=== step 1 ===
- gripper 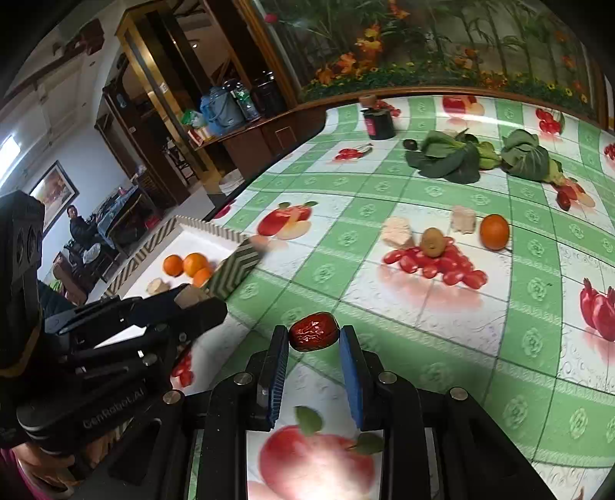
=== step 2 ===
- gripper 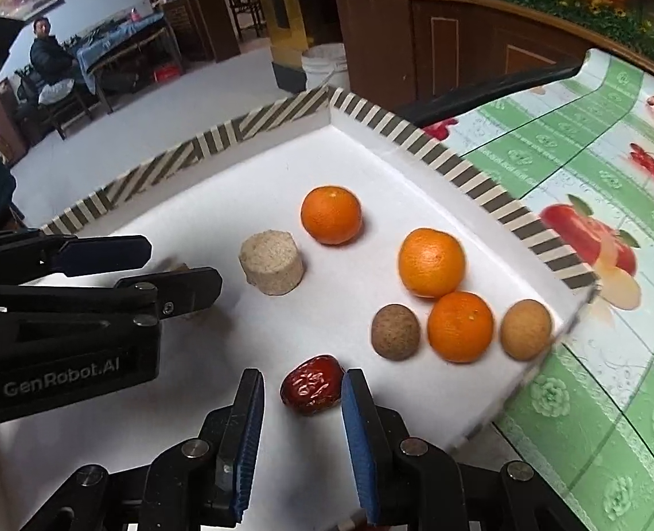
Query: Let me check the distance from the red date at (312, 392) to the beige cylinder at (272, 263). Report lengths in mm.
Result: 66
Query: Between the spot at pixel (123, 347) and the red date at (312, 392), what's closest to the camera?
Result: spot at pixel (123, 347)
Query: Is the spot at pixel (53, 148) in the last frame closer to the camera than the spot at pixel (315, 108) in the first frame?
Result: No
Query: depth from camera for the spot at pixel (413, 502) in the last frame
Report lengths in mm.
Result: 63
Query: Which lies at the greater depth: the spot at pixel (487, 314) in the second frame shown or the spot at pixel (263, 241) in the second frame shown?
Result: spot at pixel (263, 241) in the second frame shown
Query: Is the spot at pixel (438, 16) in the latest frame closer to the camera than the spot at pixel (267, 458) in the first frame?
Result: No
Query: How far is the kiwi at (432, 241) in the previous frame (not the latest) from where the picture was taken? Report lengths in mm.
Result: 178
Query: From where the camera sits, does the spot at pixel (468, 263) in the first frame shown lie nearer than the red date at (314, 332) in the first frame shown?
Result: No
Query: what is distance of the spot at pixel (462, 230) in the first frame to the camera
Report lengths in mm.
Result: 191
